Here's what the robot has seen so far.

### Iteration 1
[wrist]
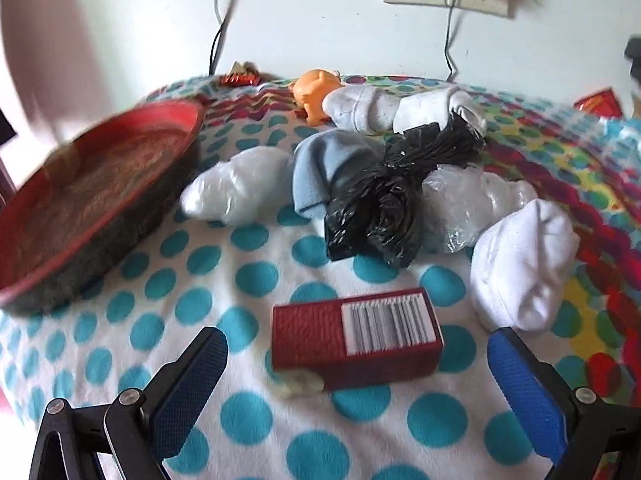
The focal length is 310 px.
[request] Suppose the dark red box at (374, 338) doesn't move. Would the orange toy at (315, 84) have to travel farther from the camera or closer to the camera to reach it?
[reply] closer
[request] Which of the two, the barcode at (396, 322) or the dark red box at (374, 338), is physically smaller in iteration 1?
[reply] barcode

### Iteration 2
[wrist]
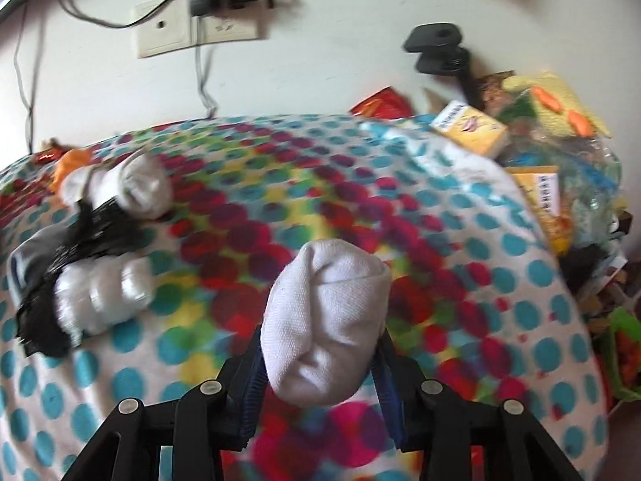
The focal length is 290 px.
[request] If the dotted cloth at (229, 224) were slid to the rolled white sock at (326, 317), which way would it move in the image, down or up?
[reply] down
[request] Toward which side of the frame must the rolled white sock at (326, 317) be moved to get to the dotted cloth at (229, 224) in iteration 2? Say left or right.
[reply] left
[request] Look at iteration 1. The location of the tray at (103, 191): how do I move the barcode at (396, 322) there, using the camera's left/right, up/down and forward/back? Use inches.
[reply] 11.3 left, 3.3 up, 5.3 forward
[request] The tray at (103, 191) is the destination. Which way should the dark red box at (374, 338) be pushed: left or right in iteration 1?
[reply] left
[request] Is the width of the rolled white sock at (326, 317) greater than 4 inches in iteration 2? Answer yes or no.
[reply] No
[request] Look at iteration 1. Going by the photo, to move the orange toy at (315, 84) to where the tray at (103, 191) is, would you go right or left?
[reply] left
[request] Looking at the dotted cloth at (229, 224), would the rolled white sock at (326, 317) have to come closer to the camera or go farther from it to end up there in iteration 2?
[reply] farther
